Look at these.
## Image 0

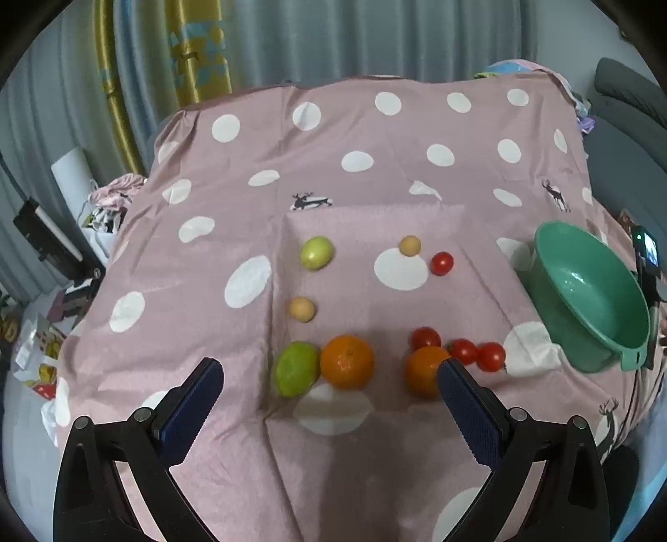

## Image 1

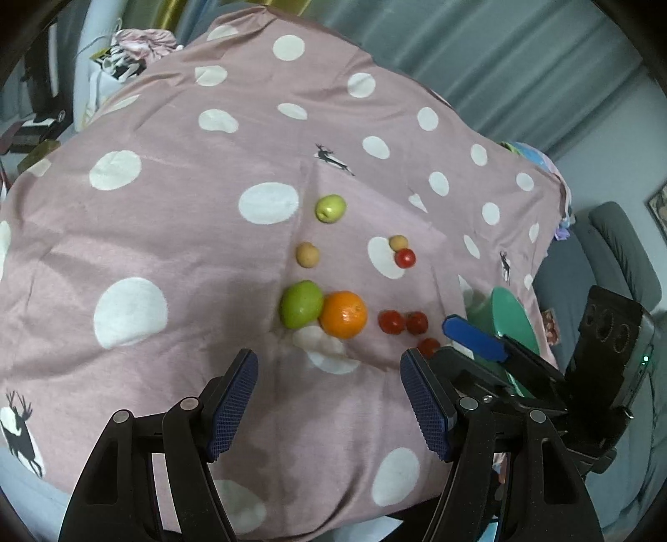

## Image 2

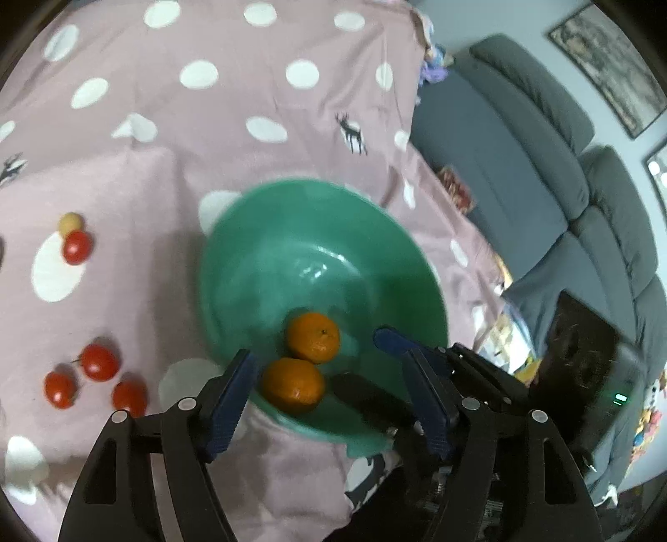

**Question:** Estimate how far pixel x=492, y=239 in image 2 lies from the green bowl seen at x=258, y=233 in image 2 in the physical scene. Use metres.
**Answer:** The distance of the green bowl seen at x=258, y=233 in image 2 from pixel x=492, y=239 in image 2 is about 0.607 metres.

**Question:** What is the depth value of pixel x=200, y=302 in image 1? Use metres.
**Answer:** Seen from the camera, pixel x=200, y=302 in image 1 lies at a depth of 0.196 metres.

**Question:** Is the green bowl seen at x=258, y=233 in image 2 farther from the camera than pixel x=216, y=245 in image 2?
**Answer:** Yes

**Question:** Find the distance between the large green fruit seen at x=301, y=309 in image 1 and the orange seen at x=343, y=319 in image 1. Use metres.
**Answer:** In the real scene, the large green fruit seen at x=301, y=309 in image 1 and the orange seen at x=343, y=319 in image 1 are separated by 0.041 metres, point to point.

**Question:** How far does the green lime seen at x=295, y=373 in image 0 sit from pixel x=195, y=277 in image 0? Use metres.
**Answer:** Straight-line distance, pixel x=195, y=277 in image 0 to the green lime seen at x=295, y=373 in image 0: 0.210 metres.

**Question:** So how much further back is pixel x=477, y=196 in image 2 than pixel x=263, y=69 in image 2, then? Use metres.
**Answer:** How much farther pixel x=477, y=196 in image 2 is than pixel x=263, y=69 in image 2 from the camera: 0.217 metres.

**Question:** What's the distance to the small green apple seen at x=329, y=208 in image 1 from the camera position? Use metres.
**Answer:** The range from the camera to the small green apple seen at x=329, y=208 in image 1 is 0.311 metres.

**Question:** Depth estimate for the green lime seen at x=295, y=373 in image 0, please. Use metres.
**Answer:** Seen from the camera, the green lime seen at x=295, y=373 in image 0 lies at a depth of 0.198 metres.

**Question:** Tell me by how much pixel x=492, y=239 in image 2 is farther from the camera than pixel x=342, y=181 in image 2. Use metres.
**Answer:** Compared with pixel x=342, y=181 in image 2, pixel x=492, y=239 in image 2 is farther from the lens by 0.191 metres.

